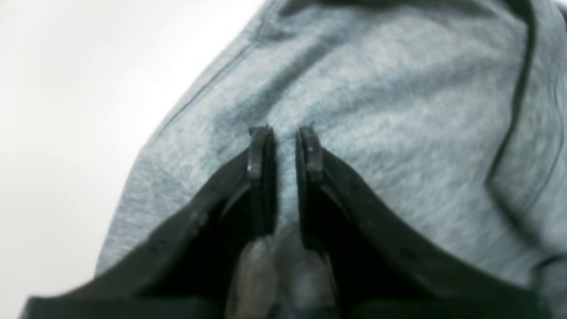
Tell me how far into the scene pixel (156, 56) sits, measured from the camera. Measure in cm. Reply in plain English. Relative to the camera, pixel (156, 56) sits at a depth of 11.8 centimeters.
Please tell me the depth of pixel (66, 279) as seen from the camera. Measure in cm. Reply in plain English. In this image, the depth of pixel (66, 279) is roughly 12.2 centimeters.
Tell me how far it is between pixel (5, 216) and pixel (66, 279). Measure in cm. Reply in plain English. Straight-line distance, pixel (5, 216) to pixel (66, 279): 5.0 centimeters.
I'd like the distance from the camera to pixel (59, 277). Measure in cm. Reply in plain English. From the viewpoint of this photo, pixel (59, 277) is 12.3 centimeters away.
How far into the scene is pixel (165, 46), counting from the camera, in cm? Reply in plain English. From the viewpoint of this photo, pixel (165, 46) is 11.7 centimeters away.
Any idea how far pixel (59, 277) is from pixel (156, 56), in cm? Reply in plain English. Straight-line distance, pixel (59, 277) to pixel (156, 56): 12.0 centimeters.
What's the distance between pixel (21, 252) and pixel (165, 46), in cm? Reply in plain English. Straight-line distance, pixel (21, 252) to pixel (165, 46): 13.0 centimeters.
